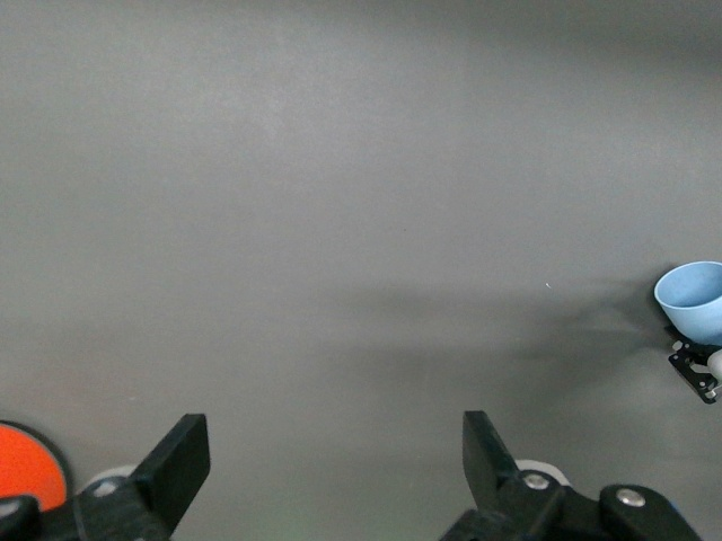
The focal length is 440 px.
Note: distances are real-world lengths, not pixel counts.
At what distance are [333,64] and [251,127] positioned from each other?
0.116 metres

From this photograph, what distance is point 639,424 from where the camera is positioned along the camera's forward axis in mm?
582

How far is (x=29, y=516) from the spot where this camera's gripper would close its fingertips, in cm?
9.3

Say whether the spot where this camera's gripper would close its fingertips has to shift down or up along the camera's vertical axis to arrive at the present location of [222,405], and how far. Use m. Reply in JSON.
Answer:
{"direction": "down", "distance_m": 0.107}

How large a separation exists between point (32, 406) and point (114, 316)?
17.1 centimetres

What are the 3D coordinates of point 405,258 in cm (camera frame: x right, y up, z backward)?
(5.0, 2.0, -53.1)

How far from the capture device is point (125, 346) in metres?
0.548

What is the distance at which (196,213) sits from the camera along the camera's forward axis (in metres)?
0.516

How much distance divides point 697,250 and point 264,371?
1.843 ft

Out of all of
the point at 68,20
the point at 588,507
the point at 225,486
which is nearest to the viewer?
the point at 588,507

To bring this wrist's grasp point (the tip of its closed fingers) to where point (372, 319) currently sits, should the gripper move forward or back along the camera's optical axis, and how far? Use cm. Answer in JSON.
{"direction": "forward", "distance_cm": 38.2}

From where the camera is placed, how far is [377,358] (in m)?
0.557

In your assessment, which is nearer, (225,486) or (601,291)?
(601,291)

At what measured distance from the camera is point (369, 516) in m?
0.603

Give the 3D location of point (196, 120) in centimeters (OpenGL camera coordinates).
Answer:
(-19.1, 17.7, -49.5)

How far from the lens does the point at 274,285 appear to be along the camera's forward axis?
535mm

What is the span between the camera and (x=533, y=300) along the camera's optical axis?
0.545 meters

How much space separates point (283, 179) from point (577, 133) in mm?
345

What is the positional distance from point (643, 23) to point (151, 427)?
2.514ft

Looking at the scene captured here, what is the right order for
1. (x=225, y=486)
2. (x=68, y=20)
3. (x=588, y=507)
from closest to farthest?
(x=588, y=507), (x=68, y=20), (x=225, y=486)

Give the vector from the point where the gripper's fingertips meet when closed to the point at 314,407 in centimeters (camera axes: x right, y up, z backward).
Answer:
(-5.5, -11.0, -40.4)

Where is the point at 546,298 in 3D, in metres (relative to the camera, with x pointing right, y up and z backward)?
(0.227, -0.028, -0.545)

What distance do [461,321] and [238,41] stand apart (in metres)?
0.416

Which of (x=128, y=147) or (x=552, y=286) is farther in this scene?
(x=552, y=286)

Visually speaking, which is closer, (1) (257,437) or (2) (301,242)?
(2) (301,242)

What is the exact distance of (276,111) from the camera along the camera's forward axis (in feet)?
1.622

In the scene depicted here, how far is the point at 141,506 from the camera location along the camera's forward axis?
0.309 ft
